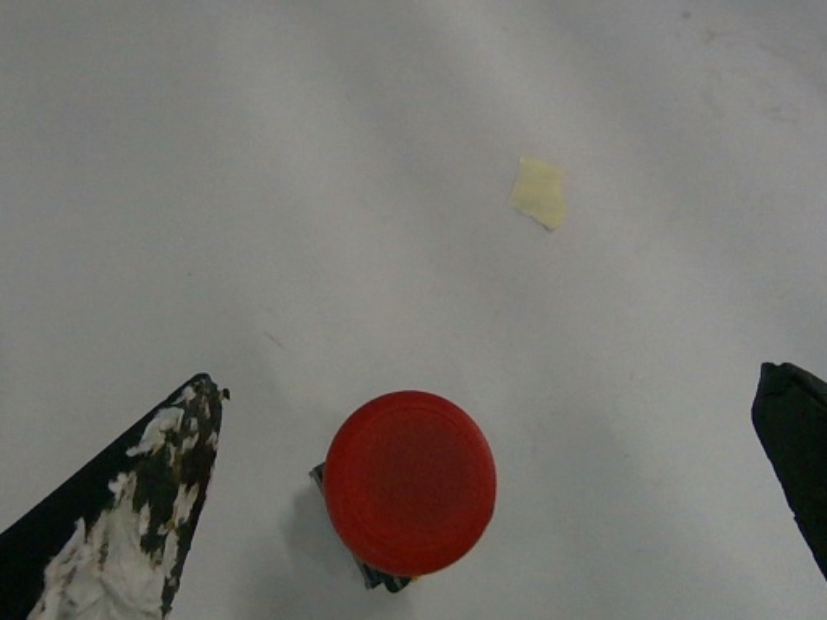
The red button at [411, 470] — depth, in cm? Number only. 13.9
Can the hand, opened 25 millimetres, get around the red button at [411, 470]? No
